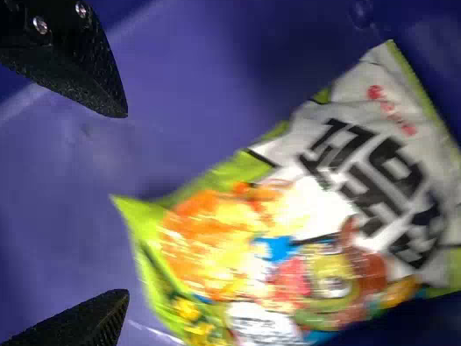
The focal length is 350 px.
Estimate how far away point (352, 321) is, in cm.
20.9
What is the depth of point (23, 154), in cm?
30.0
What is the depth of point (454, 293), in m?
0.219
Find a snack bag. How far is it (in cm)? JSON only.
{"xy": [355, 213], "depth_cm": 20.4}
